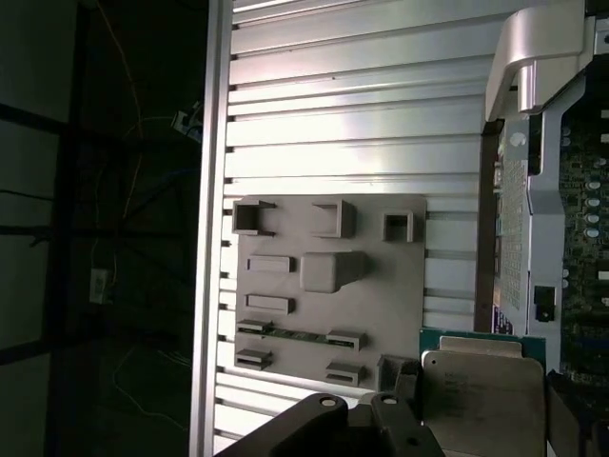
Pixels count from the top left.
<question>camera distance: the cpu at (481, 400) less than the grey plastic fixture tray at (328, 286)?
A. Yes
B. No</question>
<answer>A. Yes</answer>
